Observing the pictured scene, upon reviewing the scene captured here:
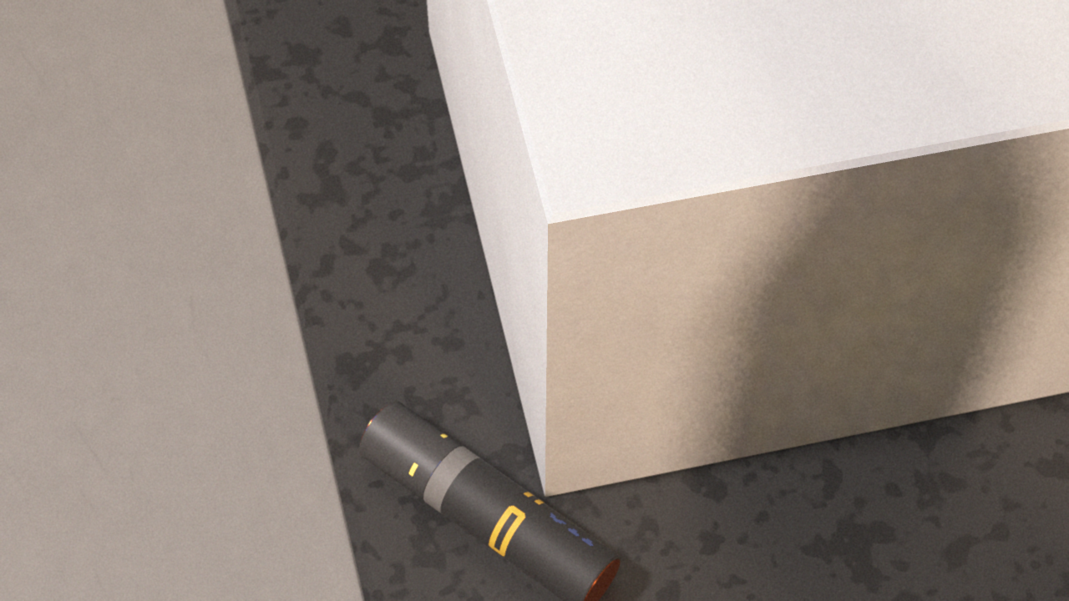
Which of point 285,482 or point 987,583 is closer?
point 987,583

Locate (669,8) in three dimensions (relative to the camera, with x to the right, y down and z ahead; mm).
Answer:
(18, -39, 248)

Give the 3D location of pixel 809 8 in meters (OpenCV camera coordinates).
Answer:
(0.036, -0.039, 0.248)

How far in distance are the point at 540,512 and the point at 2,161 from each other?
3.189 ft

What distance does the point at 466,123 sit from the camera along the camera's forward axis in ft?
1.013

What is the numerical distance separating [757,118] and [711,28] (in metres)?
0.016

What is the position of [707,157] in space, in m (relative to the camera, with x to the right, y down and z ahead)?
(0.022, -0.018, 0.235)

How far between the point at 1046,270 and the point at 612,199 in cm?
7.4

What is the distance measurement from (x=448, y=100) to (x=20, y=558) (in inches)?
30.73

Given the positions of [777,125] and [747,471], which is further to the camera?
[747,471]

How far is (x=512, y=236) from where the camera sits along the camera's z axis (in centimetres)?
27.3

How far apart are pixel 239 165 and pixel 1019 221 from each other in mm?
967

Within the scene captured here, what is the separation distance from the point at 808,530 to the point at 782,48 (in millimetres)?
85

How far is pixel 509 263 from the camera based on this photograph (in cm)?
28.4

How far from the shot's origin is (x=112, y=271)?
1143 mm

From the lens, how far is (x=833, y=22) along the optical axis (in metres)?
0.247

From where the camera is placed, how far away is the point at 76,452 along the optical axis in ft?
3.536

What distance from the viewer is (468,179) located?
32.5cm

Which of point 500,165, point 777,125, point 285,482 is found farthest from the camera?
point 285,482

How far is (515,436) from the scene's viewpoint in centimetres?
30.2

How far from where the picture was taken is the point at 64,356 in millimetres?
1112

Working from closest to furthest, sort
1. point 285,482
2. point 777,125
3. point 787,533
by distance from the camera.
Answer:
point 777,125, point 787,533, point 285,482

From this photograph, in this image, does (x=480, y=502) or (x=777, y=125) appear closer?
(x=777, y=125)
